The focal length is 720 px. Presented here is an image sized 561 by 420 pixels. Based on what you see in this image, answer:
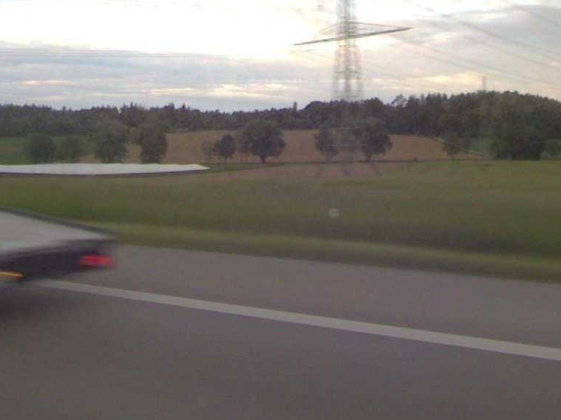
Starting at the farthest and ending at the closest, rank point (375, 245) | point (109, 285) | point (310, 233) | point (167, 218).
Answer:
point (167, 218) > point (310, 233) > point (375, 245) > point (109, 285)

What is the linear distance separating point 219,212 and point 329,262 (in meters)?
4.62

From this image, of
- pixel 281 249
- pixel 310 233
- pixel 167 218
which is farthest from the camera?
pixel 167 218

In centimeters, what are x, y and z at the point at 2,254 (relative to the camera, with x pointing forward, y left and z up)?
(573, 215, -33)

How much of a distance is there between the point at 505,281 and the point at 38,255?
17.0ft

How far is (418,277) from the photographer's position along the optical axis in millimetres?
8568

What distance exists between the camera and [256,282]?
27.4 ft

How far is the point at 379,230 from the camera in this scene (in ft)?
38.8

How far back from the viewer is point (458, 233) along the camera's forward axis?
11.1 m

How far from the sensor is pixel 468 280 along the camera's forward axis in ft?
27.5

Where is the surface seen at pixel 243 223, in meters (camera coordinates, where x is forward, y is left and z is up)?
(13.39, 0.65, -0.23)

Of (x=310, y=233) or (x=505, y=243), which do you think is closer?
(x=505, y=243)

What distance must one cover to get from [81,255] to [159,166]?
18008mm

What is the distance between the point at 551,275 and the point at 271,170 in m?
13.5

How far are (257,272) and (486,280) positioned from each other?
109 inches

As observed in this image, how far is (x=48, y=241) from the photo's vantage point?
6349mm

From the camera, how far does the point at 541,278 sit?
8.34 metres

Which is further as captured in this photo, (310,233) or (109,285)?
(310,233)

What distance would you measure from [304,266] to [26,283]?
4.59 meters

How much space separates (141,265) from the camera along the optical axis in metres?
6.38

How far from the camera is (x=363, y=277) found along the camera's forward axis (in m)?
8.64

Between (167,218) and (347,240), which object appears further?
(167,218)

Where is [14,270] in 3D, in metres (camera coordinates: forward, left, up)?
(5.28, 1.90, -0.41)
